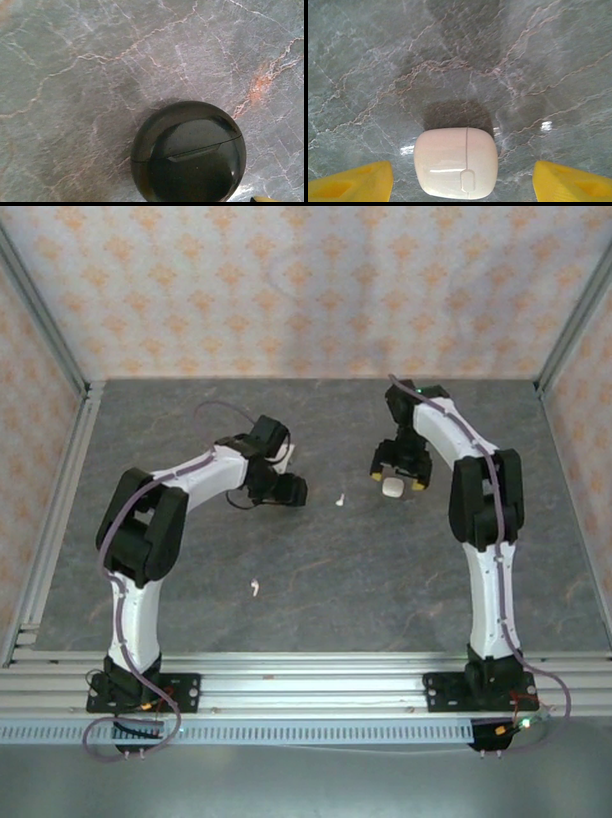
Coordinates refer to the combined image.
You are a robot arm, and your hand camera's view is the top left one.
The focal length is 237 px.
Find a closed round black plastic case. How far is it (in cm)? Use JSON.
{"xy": [188, 158], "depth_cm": 8.7}
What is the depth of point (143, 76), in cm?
10.0
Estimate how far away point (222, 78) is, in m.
0.111
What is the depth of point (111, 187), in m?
0.104
